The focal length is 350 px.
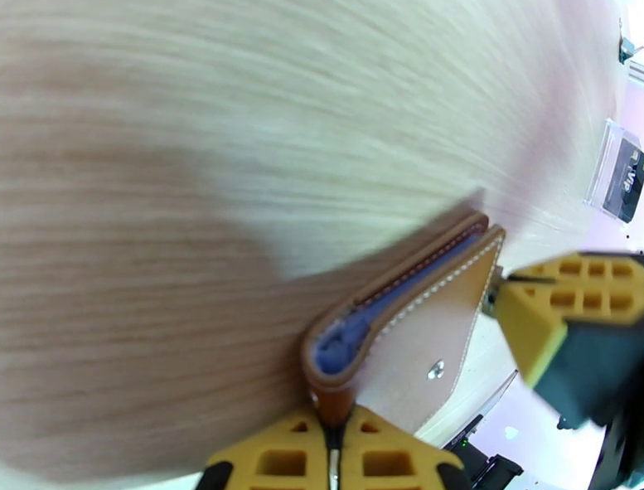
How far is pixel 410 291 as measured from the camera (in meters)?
0.08

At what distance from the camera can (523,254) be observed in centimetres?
17.4

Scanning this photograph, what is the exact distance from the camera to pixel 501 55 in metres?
0.08

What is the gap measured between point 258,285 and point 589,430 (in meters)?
0.86

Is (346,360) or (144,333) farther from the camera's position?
(346,360)

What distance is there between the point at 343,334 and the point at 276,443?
0.03 metres

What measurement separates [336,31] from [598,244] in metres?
0.73

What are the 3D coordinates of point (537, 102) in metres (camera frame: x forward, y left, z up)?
(0.105, -0.082, 0.055)

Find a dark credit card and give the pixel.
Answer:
(626, 181)

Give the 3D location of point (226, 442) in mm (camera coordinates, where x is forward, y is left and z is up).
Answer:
(78, 25, -51)

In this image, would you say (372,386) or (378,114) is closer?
(378,114)

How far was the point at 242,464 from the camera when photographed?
0.06 m

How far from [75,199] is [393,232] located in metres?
0.07

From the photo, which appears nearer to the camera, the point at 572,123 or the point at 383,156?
the point at 383,156

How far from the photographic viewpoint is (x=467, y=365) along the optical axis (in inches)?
7.94

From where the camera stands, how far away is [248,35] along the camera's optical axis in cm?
3.9

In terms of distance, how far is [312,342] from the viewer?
72 millimetres

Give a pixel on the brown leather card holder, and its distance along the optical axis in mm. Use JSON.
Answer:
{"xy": [425, 339], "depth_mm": 95}

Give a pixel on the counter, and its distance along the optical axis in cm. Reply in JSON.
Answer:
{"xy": [200, 157], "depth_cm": 4.4}

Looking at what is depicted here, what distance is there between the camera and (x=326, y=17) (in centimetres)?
4.5
